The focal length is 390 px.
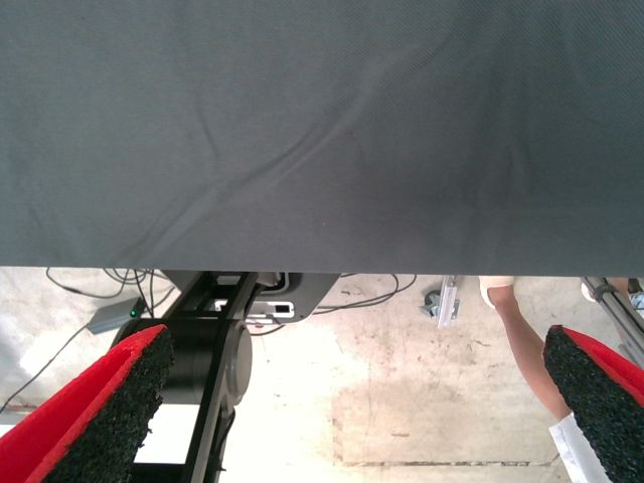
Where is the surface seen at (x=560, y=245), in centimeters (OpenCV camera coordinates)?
(14.7, -0.2, 24.0)

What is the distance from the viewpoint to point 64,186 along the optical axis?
222 mm

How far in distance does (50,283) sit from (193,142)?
1.683m

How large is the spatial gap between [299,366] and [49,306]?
109.7cm

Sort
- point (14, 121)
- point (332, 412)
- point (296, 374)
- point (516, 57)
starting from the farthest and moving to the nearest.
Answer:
point (332, 412)
point (296, 374)
point (14, 121)
point (516, 57)

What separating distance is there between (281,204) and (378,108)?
7.7 centimetres

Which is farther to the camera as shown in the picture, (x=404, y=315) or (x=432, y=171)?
(x=404, y=315)

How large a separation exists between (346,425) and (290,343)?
0.720m

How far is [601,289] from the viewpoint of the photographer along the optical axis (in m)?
1.056

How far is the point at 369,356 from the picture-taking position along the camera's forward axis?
1.758 m

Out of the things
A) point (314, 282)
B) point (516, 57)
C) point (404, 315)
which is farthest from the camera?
point (404, 315)

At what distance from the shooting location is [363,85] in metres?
0.188

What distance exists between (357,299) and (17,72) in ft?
4.669

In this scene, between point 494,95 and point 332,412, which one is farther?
point 332,412

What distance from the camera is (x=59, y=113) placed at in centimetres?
19.8

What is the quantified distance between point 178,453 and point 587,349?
460mm

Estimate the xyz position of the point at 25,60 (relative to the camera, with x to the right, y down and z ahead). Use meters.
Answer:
(-0.144, -0.090, 0.184)

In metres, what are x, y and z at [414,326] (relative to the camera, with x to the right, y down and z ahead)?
(0.373, 0.327, 1.637)

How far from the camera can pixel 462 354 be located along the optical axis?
1.736m

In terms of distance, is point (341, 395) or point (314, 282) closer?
point (314, 282)

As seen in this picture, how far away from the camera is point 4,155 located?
212 mm

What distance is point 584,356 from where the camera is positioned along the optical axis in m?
0.083

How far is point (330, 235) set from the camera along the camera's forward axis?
0.240 meters
